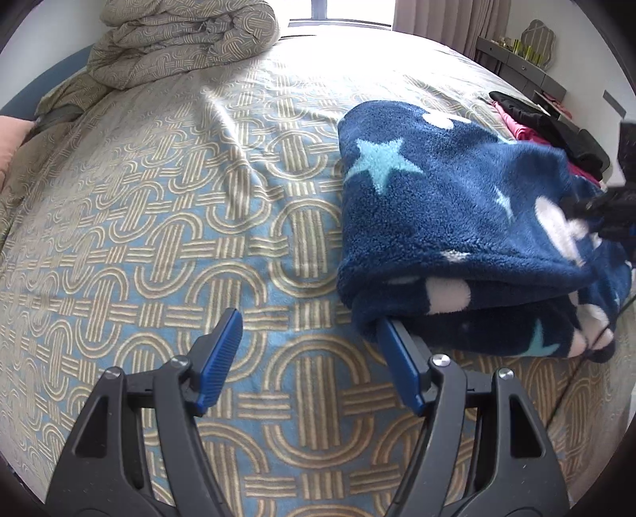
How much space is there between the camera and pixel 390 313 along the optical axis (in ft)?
0.34

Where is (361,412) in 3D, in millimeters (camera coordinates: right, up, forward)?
(31, -92, 121)

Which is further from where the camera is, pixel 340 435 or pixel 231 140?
pixel 231 140

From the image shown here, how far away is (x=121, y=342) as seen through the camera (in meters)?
0.14

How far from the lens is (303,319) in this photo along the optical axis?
154mm

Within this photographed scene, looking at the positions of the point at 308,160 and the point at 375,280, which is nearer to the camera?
the point at 375,280

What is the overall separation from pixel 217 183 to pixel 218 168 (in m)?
0.02

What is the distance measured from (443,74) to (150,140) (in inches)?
25.36

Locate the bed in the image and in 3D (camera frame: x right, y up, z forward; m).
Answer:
[167, 247], at (-0.120, 0.007, 0.184)

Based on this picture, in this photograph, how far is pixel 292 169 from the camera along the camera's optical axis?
225 millimetres

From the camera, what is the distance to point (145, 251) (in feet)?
0.60

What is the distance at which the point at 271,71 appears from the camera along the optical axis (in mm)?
377

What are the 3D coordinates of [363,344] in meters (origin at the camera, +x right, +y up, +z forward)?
(0.034, -0.055, 0.143)

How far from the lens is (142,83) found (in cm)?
44.5

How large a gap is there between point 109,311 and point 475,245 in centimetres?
25.7

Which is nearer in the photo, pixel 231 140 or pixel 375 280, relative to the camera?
pixel 375 280

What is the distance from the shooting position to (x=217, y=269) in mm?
174

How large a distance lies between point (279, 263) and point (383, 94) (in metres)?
0.32

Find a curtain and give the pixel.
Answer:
(449,20)
